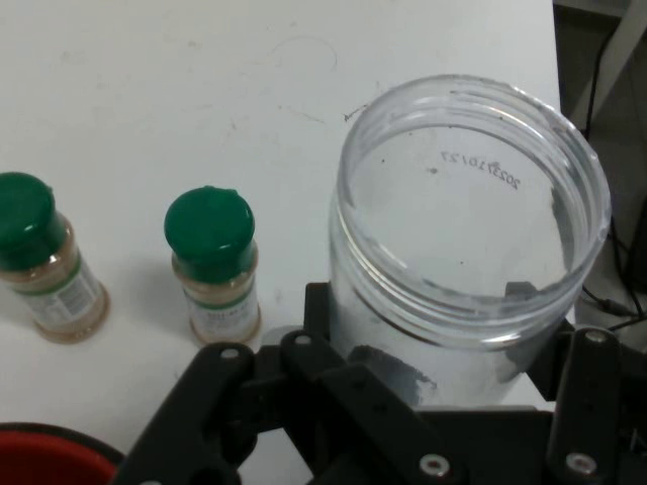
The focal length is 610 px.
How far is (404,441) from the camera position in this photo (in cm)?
9.8

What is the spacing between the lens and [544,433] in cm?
11.2

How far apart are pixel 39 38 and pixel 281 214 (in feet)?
0.735

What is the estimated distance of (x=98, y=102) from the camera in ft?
1.331

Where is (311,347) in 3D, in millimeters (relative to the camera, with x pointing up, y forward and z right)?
(-24, 140, -3)

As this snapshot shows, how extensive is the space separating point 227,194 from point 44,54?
255 mm

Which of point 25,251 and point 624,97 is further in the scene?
point 624,97

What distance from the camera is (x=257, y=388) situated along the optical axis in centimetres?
13.4

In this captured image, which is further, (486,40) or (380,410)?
(486,40)

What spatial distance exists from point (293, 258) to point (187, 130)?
11.7cm

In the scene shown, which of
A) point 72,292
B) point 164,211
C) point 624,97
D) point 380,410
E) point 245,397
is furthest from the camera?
point 624,97

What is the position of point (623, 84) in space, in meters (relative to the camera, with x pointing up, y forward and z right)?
(0.316, 1.236, 0.599)

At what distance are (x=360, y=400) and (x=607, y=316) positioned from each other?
3.196 feet

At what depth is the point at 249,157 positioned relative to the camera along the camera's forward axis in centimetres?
39.1

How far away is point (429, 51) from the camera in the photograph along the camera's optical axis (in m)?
0.450

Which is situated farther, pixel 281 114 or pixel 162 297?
pixel 281 114

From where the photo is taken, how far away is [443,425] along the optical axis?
0.376 feet

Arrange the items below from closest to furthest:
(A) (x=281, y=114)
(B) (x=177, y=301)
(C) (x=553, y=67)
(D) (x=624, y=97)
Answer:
(B) (x=177, y=301)
(A) (x=281, y=114)
(C) (x=553, y=67)
(D) (x=624, y=97)

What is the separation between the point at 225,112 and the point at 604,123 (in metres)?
0.987

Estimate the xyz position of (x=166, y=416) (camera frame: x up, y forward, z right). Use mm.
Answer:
(-32, 114, -29)

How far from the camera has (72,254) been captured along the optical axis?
27.2 centimetres

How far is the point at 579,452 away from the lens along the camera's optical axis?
0.098m

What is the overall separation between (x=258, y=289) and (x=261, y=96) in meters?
0.147
